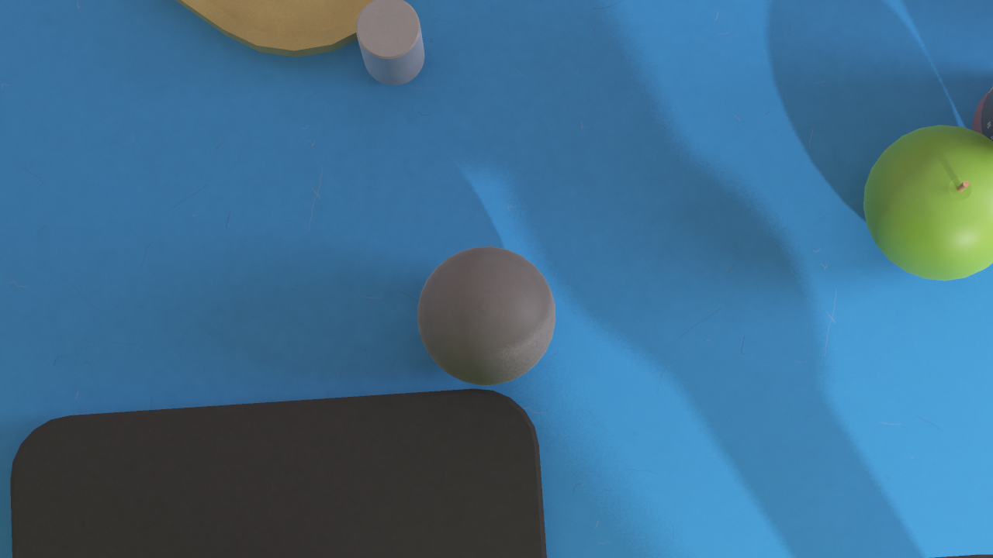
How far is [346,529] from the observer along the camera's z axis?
76.7 centimetres

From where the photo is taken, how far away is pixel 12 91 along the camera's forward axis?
80.5cm

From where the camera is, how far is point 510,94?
804 millimetres

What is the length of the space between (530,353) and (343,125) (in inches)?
5.41

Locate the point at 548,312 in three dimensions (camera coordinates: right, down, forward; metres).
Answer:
(0.021, 0.014, 0.748)

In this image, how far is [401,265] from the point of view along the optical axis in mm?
794

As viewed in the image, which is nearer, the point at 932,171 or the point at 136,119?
the point at 932,171

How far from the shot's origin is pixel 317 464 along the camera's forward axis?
0.771 m

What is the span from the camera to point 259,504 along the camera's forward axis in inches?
30.27

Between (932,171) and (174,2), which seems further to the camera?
(174,2)

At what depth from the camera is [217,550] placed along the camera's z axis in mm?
766

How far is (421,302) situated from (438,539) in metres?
0.099

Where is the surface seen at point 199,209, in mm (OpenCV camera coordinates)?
(-127, -30, 797)

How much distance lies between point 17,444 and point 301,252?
0.144 m

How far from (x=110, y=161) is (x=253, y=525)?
0.169 meters

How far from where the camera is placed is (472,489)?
76.9 centimetres

